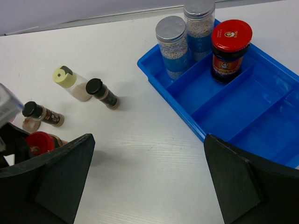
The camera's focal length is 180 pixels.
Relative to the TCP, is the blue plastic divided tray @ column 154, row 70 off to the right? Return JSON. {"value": true}
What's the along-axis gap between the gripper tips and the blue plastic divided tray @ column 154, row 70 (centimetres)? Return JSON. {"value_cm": 30.1}
